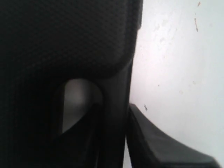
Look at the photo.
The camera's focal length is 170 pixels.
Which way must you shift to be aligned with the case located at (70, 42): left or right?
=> With the gripper as reference, the case located at (70, 42) sits to the left.
